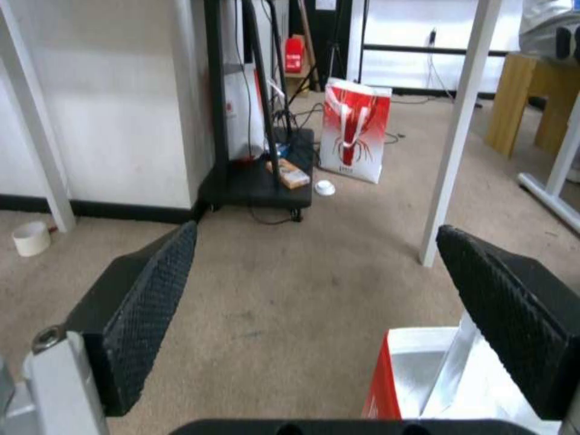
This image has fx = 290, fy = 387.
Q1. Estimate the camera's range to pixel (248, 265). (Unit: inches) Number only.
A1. 35.1

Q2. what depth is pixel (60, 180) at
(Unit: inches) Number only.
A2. 37.9

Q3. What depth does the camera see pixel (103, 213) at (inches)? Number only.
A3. 41.2

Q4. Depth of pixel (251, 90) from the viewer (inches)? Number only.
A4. 42.8

